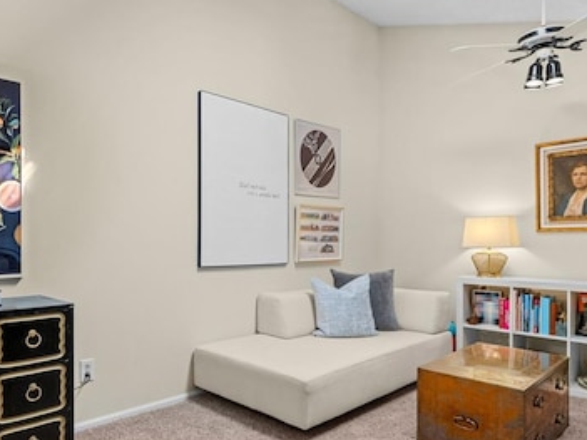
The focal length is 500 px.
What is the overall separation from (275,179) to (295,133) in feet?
1.53

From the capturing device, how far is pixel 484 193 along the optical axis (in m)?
4.54

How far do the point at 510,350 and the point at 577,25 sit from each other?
1.86 metres

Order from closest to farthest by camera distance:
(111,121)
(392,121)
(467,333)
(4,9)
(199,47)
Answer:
(4,9) → (111,121) → (199,47) → (467,333) → (392,121)

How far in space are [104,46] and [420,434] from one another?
2723mm

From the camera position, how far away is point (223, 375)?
2954 millimetres

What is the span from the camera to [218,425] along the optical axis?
8.96 ft

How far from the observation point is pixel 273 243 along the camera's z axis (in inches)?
149

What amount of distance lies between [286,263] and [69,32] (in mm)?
2205

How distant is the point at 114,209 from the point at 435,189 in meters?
3.05

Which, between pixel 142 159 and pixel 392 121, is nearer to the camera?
pixel 142 159

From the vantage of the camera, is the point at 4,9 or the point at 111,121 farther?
the point at 111,121

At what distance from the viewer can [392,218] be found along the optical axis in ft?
16.2

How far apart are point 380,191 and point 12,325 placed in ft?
12.3

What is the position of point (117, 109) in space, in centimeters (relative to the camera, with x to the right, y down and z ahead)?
(-102, -63, 281)

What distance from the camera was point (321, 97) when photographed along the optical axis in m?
4.34

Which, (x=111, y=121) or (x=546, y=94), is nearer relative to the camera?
(x=111, y=121)

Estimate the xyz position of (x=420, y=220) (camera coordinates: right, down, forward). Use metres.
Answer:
(1.14, 0.01, 4.81)

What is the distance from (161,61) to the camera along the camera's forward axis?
3.07 meters

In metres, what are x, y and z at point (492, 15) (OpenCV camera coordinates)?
(1.55, -1.61, 4.32)

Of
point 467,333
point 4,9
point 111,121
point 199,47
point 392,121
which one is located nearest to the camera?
point 4,9

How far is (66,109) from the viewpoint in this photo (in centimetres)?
256

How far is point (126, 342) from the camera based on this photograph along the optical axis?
2791mm
